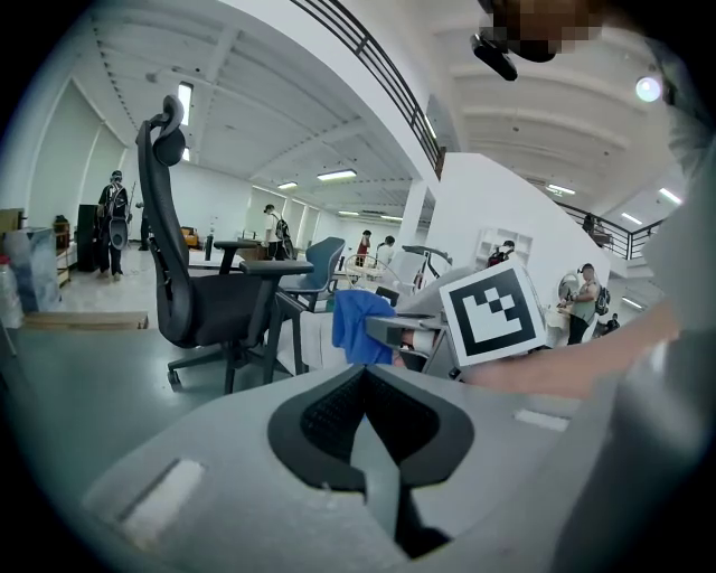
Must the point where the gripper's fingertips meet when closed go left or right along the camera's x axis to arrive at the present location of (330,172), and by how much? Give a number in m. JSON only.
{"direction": "left", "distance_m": 0.634}

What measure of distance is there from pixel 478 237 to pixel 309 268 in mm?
3465

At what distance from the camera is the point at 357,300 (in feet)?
0.70

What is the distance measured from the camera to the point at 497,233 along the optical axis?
2.56 metres

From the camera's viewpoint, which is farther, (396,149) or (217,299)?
(396,149)

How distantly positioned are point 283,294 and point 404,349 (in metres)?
0.30

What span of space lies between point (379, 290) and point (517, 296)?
2.187 feet

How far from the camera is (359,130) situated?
180.9cm

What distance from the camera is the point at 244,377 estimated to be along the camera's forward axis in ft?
2.42

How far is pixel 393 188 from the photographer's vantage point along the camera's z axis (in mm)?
3593

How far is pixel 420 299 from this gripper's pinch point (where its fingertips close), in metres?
0.19

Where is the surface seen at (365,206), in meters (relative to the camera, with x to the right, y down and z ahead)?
(0.185, -2.549, 5.300)

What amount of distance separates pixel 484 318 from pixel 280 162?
463.0 cm

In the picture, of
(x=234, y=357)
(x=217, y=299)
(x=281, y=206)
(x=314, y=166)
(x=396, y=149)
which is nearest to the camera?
(x=217, y=299)

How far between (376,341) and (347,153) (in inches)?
145.11

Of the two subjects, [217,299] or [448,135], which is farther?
[448,135]

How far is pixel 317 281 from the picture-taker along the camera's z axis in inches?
48.54

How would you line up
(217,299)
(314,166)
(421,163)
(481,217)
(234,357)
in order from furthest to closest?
(314,166) → (481,217) → (421,163) → (234,357) → (217,299)

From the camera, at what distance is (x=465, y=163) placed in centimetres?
294.2

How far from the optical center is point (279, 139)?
8.214ft

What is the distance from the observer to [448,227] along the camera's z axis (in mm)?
3201

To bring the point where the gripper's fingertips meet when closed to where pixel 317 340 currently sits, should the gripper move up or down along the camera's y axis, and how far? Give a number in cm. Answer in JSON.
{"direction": "down", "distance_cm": 5.2}

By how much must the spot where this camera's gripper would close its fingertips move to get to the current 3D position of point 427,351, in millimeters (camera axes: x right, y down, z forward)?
(57, 11, 37)

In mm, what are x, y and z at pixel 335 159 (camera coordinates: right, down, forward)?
(-515, -2602, 3064)

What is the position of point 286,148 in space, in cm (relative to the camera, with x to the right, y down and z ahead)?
(-153.3, -285.8, 284.7)

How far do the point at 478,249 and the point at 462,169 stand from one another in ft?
6.21

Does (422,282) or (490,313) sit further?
(422,282)
